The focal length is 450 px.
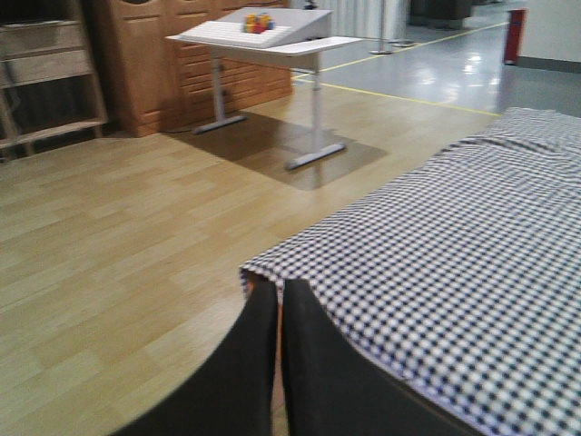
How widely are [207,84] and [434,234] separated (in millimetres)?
2831

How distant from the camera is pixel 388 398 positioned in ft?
0.219

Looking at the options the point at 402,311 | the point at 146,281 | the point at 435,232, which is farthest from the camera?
the point at 146,281

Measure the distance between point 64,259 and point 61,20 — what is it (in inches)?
68.53

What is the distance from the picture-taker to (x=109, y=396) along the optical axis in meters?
1.250

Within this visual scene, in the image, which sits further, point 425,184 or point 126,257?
point 126,257

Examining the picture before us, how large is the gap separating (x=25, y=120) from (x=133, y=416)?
269.9cm

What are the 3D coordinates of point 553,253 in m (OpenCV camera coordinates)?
(0.555, 0.112, 0.919)

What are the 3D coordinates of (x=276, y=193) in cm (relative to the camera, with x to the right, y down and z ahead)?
(-1.8, -2.9, 235.0)

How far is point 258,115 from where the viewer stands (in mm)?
3617

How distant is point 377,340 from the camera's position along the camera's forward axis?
2.486 ft

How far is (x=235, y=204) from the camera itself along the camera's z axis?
88.48 inches

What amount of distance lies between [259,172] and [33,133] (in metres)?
1.587

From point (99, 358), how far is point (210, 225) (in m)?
0.812

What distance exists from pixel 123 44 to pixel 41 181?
1028mm

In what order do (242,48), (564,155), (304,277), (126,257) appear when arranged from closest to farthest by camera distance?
(304,277) < (564,155) < (126,257) < (242,48)

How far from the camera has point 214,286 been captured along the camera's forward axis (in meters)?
1.660

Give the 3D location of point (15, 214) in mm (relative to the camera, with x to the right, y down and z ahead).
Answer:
(-1302, 80, 2235)

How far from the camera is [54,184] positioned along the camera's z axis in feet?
8.343

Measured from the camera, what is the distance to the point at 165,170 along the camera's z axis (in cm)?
267.6

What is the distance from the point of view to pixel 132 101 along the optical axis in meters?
3.110

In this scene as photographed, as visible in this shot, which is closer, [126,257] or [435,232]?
[435,232]

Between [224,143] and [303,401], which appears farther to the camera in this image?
[224,143]
